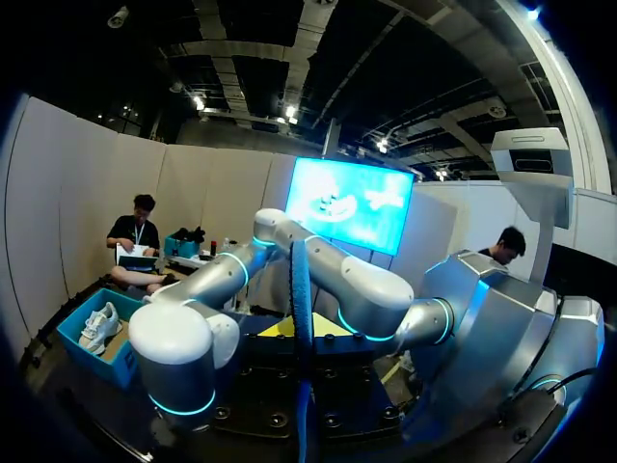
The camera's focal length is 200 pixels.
- estimated depth of the point at column 312, row 195: 175 cm.
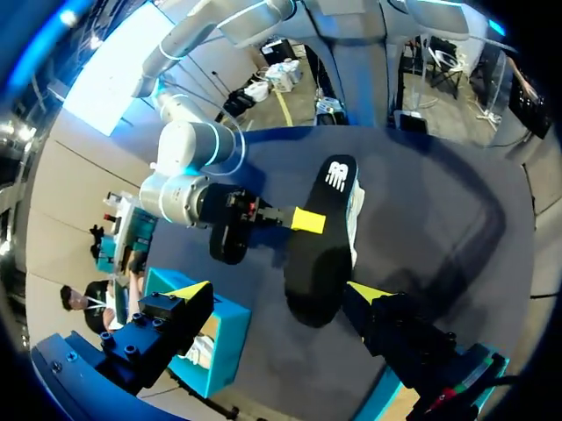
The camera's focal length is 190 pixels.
- estimated depth of the point at column 268, row 239: 54 cm.
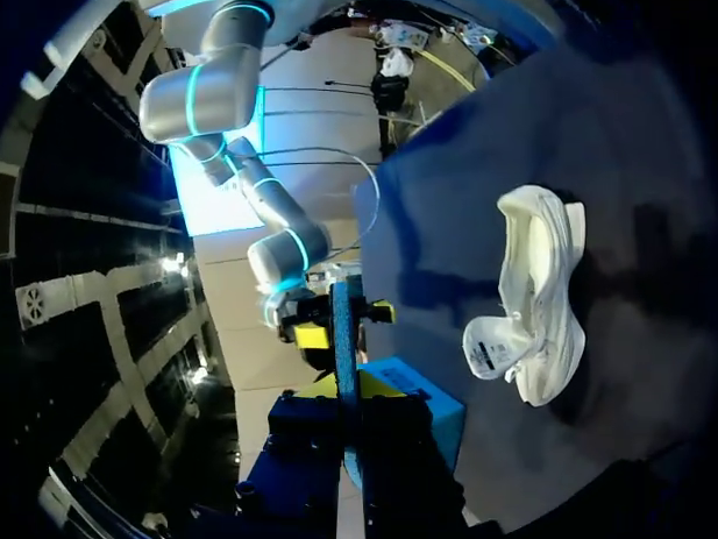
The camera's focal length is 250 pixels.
- estimated depth of the point at column 326, row 256: 54 cm.
